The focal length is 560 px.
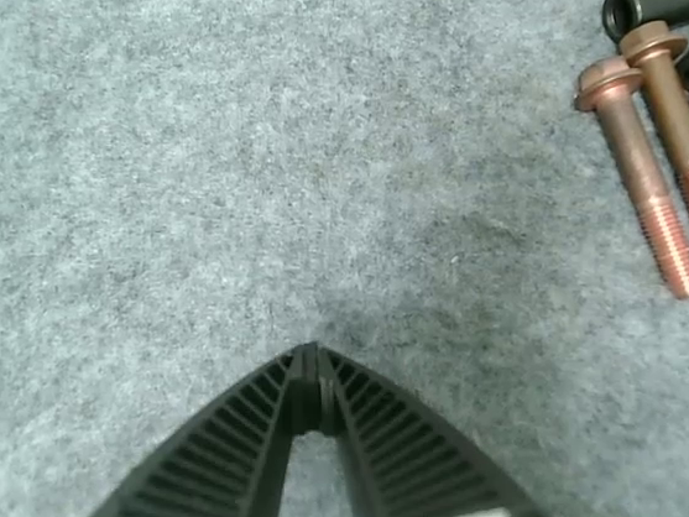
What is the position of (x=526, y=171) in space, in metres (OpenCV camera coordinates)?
(0.057, -0.027, 0.176)

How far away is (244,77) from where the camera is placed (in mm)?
189

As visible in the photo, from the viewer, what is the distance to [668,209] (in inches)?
6.35

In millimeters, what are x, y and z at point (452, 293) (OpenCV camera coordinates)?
(32, 10, 164)

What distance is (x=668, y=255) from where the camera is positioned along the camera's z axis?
0.523 ft

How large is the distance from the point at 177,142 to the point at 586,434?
0.493 ft

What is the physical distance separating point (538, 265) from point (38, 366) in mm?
148

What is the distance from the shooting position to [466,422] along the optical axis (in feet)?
0.504

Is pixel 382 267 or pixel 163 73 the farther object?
pixel 163 73

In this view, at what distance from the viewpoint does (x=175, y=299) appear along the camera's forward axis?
0.166 metres

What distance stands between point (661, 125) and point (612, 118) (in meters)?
0.016

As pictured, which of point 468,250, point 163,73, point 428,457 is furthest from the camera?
point 163,73

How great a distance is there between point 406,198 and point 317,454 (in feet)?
0.263

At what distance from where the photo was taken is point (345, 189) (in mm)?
175

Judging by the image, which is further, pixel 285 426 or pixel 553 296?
pixel 553 296

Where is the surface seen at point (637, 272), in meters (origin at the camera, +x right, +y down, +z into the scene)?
(0.087, 0.004, 0.165)

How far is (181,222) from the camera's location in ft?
0.569

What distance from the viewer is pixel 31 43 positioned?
19.4 centimetres

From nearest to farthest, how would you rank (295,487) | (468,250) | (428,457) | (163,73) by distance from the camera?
1. (428,457)
2. (295,487)
3. (468,250)
4. (163,73)

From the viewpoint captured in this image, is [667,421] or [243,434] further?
[667,421]

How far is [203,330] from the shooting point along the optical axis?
0.534 feet

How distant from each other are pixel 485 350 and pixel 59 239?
0.132m

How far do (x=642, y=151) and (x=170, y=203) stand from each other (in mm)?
144
